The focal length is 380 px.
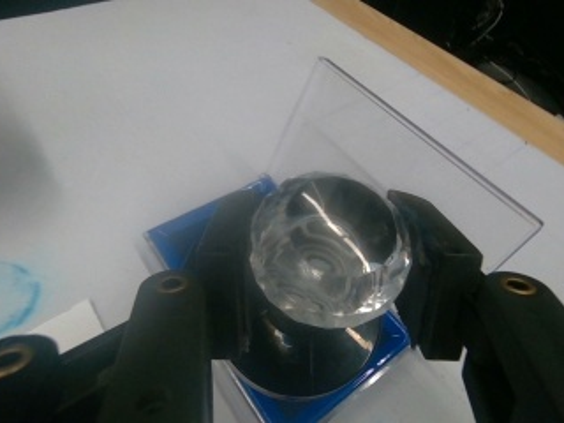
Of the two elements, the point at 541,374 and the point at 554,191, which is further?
the point at 554,191

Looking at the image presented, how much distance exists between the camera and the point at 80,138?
0.28m

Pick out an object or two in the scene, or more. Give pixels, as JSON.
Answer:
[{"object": "clear-knobbed stamp", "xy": [328, 249]}]

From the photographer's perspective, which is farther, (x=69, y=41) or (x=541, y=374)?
(x=69, y=41)

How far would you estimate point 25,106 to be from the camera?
0.30 metres

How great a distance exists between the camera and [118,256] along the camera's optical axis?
227 millimetres

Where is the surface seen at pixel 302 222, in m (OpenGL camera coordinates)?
(0.005, -0.003, -0.084)

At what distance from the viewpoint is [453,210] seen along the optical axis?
175 millimetres

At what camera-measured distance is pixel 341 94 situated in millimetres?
205

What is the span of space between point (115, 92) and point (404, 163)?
25.0cm

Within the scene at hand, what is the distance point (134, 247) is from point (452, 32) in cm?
166.5

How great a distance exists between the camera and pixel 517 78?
1.68 m

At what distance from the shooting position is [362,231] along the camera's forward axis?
0.08 metres

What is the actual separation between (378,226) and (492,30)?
194.0cm

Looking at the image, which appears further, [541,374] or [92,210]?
[92,210]

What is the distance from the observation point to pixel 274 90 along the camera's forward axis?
13.41 inches

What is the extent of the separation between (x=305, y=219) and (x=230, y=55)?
1.078ft

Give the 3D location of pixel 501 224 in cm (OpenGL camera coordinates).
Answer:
(9.4, -0.6, -16.1)
